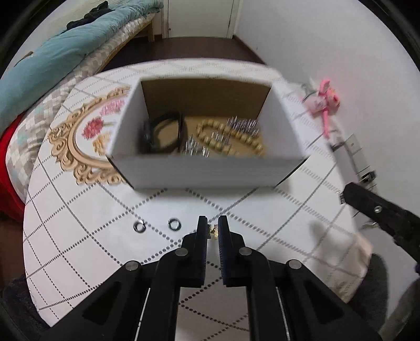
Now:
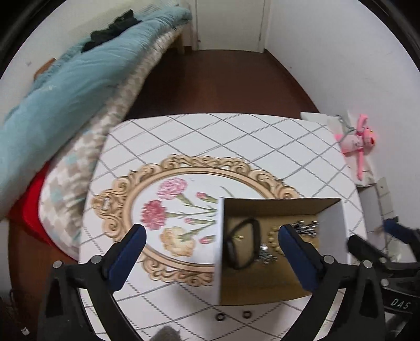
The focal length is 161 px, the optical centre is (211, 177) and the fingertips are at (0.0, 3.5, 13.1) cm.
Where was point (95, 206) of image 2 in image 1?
[50, 137]
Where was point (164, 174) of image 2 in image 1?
[109, 100]
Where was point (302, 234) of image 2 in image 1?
[239, 132]
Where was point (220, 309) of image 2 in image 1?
[140, 213]
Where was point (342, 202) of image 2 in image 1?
[276, 90]
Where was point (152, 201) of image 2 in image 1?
[94, 118]
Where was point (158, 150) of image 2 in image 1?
[109, 87]
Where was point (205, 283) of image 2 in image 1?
[124, 180]
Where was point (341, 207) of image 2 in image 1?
[276, 94]
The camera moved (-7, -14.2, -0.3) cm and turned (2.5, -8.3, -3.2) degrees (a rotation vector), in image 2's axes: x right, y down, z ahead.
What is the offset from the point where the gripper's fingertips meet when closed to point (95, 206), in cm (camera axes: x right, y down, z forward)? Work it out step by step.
Same point in image 1: (50, 137)
Lens distortion: too large to triangulate
Depth by eye ≈ 23.8 cm
Right of the camera ≈ -21.3 cm
Down from the camera ≈ 5.3 cm
Offset = (right, down, depth) - fingertips = (-21.3, 5.3, 23.8) - (0.0, 3.5, 13.1) = (-21.3, 1.8, 10.7) cm
Is that point where the fingertips would close? no
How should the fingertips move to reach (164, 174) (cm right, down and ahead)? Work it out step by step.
Same point in image 1: (109, 100)
Lens distortion: too large to triangulate
Depth by eye ≈ 26.8 cm
Right of the camera = (x - centre x) × depth / focal length = (164 - 211) × 26.8 / 161 = -7.8 cm
Down from the camera = (y - centre y) × depth / focal length = (174 - 177) × 26.8 / 161 = -0.5 cm
Offset = (right, down, depth) - fingertips = (-7.8, -0.5, 26.8) - (0.0, 3.5, 13.1) = (-7.8, -4.0, 13.7) cm
Is that point where the fingertips would close? no
